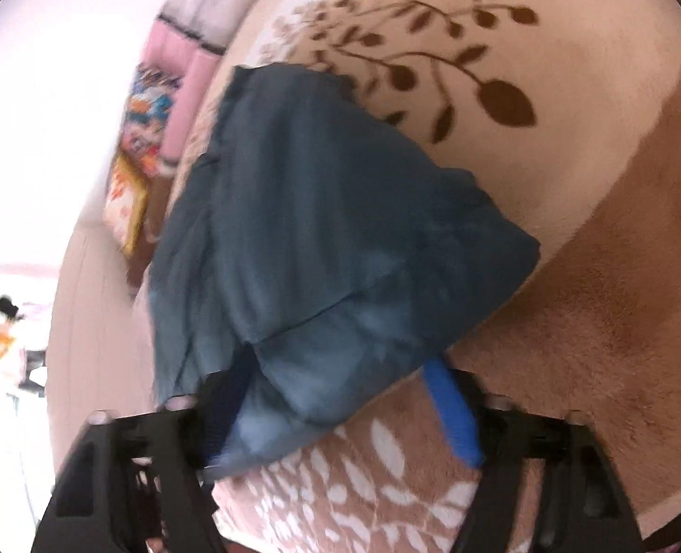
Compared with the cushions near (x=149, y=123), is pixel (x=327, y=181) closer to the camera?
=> Yes
